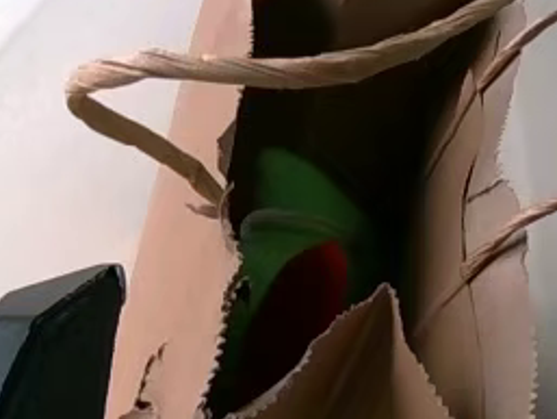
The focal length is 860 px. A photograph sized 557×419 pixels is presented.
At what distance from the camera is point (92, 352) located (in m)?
0.089

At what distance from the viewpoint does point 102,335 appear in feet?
0.307

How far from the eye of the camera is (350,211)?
0.573 feet

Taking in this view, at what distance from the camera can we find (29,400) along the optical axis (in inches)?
2.81

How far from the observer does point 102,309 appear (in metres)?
0.094

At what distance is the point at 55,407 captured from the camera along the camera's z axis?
0.254ft
